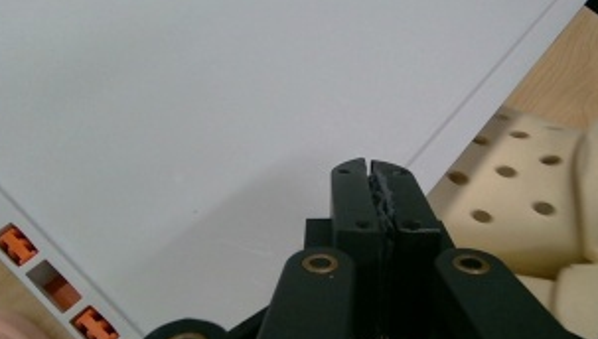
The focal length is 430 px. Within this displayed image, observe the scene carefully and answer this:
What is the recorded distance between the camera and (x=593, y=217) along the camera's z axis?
185 millimetres

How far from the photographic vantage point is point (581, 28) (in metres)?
0.443

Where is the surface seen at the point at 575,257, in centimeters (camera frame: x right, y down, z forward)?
(12.9, 4.1, 19.0)

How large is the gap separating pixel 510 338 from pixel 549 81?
416mm

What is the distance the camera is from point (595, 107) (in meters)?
0.389

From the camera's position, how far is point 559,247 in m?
0.192

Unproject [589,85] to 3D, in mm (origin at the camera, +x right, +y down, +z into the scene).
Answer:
(283, -82, 403)

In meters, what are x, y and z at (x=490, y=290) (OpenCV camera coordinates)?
(0.030, 0.019, 0.065)

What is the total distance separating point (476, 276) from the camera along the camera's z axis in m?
0.068

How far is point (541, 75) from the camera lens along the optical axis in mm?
399

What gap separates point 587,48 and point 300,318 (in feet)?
1.627

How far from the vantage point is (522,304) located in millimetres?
61

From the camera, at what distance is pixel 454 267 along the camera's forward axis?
72 millimetres

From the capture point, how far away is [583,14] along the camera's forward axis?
0.454m
